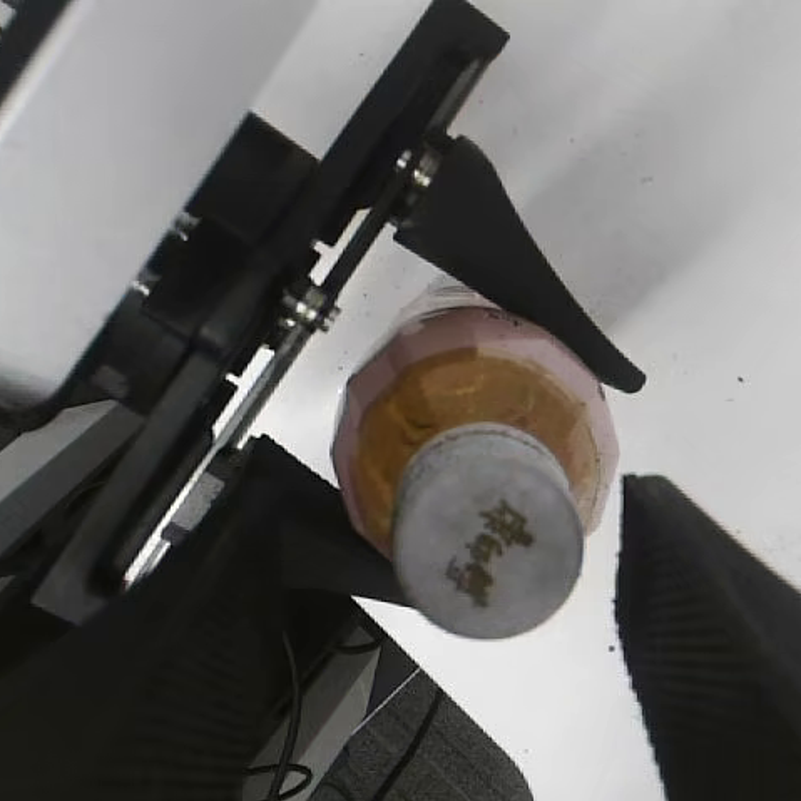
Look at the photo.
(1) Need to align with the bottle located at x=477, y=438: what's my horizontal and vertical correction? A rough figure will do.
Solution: right: 4 mm and up: 8 mm
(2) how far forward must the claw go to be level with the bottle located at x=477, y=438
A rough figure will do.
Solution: ~16 mm
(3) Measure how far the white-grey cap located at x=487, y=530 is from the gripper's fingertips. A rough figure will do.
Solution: ~7 mm
